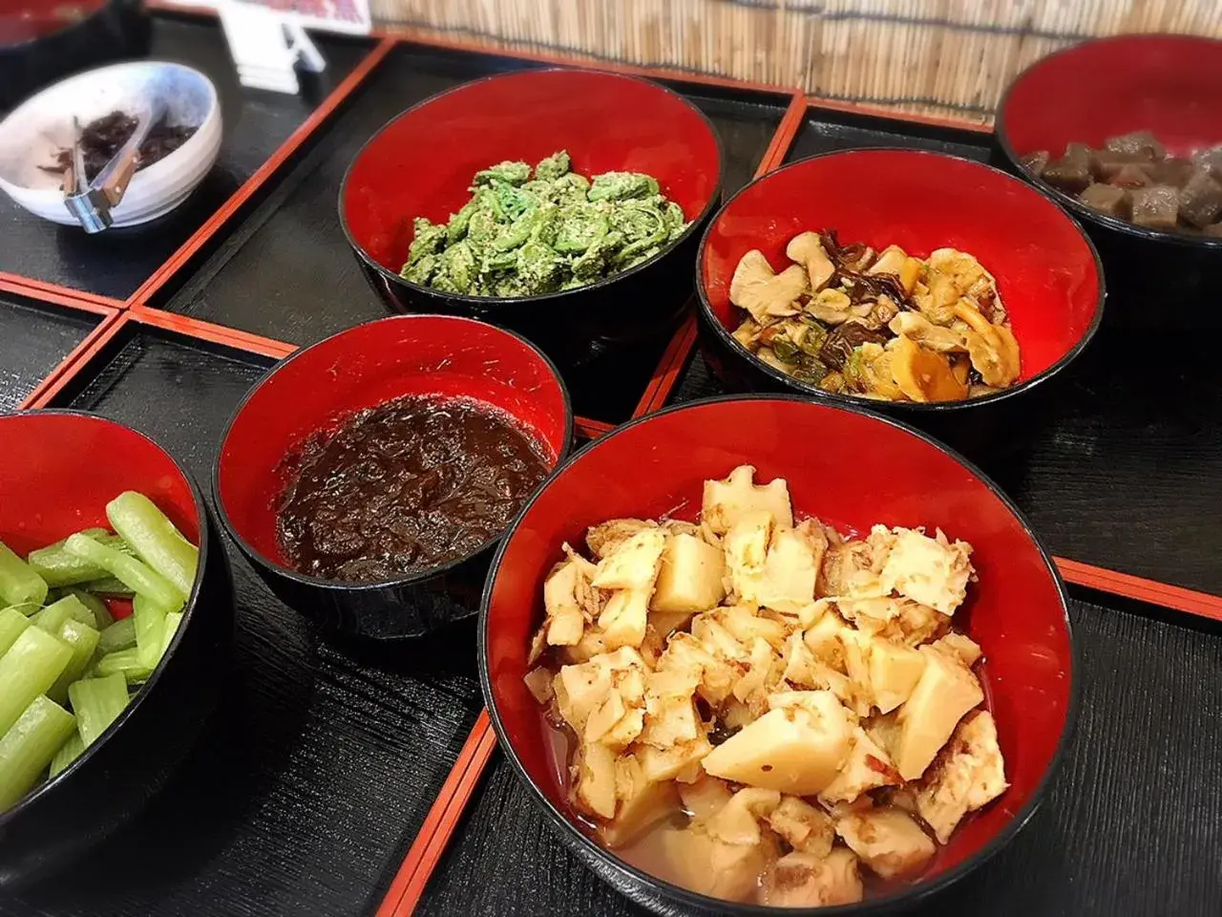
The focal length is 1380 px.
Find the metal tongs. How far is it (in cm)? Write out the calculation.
Location: (110, 174)
Edge pixels: (76, 219), (156, 99)
Size in the image = sqrt((156 - 76)^2 + (219 - 99)^2) = 144 px
True size: about 7.6 cm
Distance = focal length * true size / size in the image = 1380 * 7.6 / 144 = 72.8 cm
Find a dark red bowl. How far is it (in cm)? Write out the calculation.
Location: (916, 226)
Edge pixels: (711, 223), (1100, 310)
Size in the image = sqrt((1100 - 711)^2 + (310 - 223)^2) = 399 px
True size: about 18.3 cm
Distance = focal length * true size / size in the image = 1380 * 18.3 / 399 = 63.3 cm
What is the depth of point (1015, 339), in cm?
63.3
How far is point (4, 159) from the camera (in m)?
0.77
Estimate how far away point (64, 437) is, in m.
0.58
